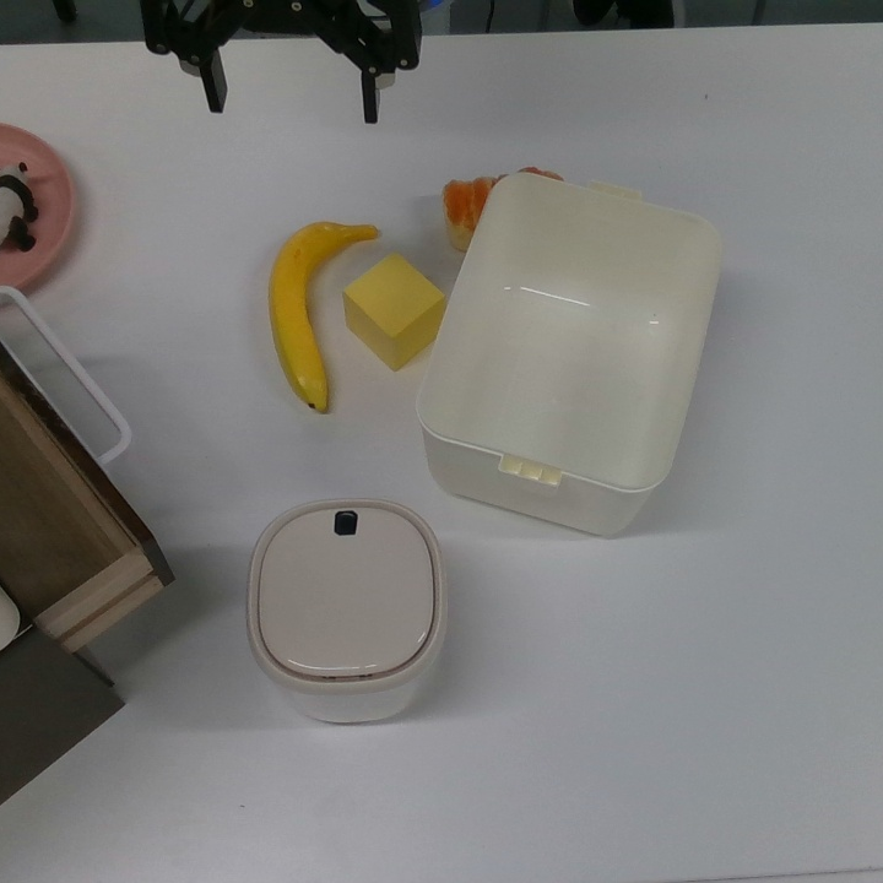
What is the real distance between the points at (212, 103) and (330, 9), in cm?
10.6
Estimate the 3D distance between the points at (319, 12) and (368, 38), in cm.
4.8
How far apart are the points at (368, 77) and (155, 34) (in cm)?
11.9
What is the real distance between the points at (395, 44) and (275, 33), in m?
0.07
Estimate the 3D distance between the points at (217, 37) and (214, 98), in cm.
5.2
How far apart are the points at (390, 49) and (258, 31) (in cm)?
7.3
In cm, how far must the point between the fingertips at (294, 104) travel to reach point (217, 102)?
4.5
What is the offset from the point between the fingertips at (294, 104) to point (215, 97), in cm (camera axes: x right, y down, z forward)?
-4.5, 0.0, -1.5
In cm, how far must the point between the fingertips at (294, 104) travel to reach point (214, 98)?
4.8
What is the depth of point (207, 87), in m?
0.64
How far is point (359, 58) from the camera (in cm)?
60.6
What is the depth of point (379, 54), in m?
0.61
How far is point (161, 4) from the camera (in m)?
0.58
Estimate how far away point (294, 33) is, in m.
0.60
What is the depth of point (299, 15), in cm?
57.5
